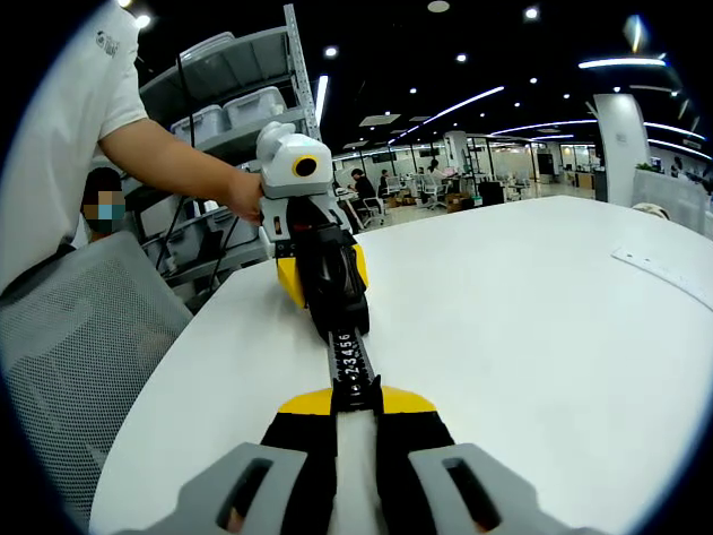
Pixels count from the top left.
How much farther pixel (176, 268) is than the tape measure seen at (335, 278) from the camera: 915 millimeters.
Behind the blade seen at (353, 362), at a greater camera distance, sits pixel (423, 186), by 4851 millimeters.
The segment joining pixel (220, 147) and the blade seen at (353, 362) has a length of 1110 millimeters.
